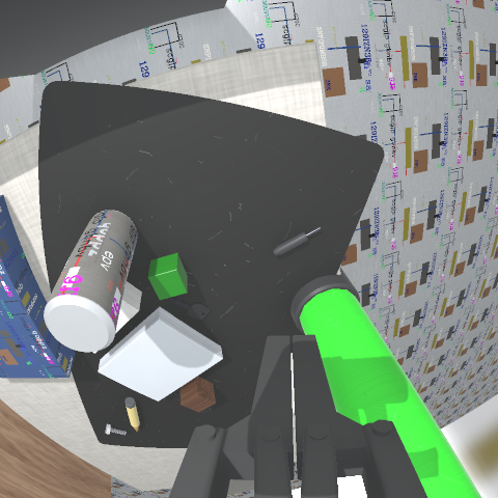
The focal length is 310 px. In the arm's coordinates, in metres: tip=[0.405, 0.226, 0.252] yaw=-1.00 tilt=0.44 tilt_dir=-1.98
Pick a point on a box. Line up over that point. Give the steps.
Box: pixel (160, 356)
Where the gripper would land: (231, 176)
Offset right in the image ≈ -0.120 m
Offset up in the image ≈ -0.202 m
Image right, in the arm's axes = (cos(yaw), sin(yaw)) = (cos(-1.00), sin(-1.00)) = (0.540, -0.841)
Image up, in the arm's axes = (-sin(yaw), cos(yaw)) = (0.841, 0.540)
Move = offset right · image right + offset up · image up = -0.120 · (0.540, -0.841) + (-0.202) · (0.841, 0.540) = (-0.235, -0.008) m
New position = tip + move = (0.405, 0.226) + (-0.235, -0.008) = (0.170, 0.218) m
Distance to move = √((-0.235)² + (-0.008)²) = 0.235 m
Lined up before moving (within 0.02 m)? 0.235 ≥ 0.02, so no
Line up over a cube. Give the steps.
Cube: pixel (168, 276)
Where the gripper would land: (231, 176)
Offset right in the image ≈ -0.075 m
Offset up in the image ≈ -0.079 m
Image right, in the arm's axes = (cos(yaw), sin(yaw)) = (cos(-1.00), sin(-1.00)) = (0.540, -0.841)
Image up, in the arm's axes = (-sin(yaw), cos(yaw)) = (0.841, 0.540)
Move = offset right · image right + offset up · image up = -0.075 · (0.540, -0.841) + (-0.079) · (0.841, 0.540) = (-0.107, 0.020) m
New position = tip + move = (0.405, 0.226) + (-0.107, 0.020) = (0.298, 0.246) m
Distance to move = √((-0.107)² + 0.020²) = 0.109 m
Lined up before moving (within 0.02 m)? 0.109 ≥ 0.02, so no
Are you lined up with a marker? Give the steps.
Marker: pixel (132, 413)
Where the gripper would land: (231, 176)
Offset right in the image ≈ -0.217 m
Offset up in the image ≈ -0.344 m
Image right, in the arm's axes = (cos(yaw), sin(yaw)) = (cos(-1.00), sin(-1.00)) = (0.540, -0.841)
Image up, in the arm's axes = (-sin(yaw), cos(yaw)) = (0.841, 0.540)
Move = offset right · image right + offset up · image up = -0.217 · (0.540, -0.841) + (-0.344) · (0.841, 0.540) = (-0.406, -0.003) m
New position = tip + move = (0.405, 0.226) + (-0.406, -0.003) = (-0.001, 0.223) m
Distance to move = √((-0.406)² + (-0.003)²) = 0.406 m
Lined up (within 0.02 m)? 0.406 ≥ 0.02, so no
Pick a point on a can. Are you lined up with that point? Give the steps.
Can: pixel (92, 284)
Where the gripper would land: (231, 176)
Offset right in the image ≈ -0.109 m
Offset up in the image ≈ -0.017 m
Image right, in the arm's axes = (cos(yaw), sin(yaw)) = (cos(-1.00), sin(-1.00)) = (0.540, -0.841)
Image up, in the arm's axes = (-sin(yaw), cos(yaw)) = (0.841, 0.540)
Move = offset right · image right + offset up · image up = -0.109 · (0.540, -0.841) + (-0.017) · (0.841, 0.540) = (-0.073, 0.082) m
New position = tip + move = (0.405, 0.226) + (-0.073, 0.082) = (0.332, 0.308) m
Distance to move = √((-0.073)² + 0.082²) = 0.110 m
Lined up (within 0.02 m)? 0.110 ≥ 0.02, so no
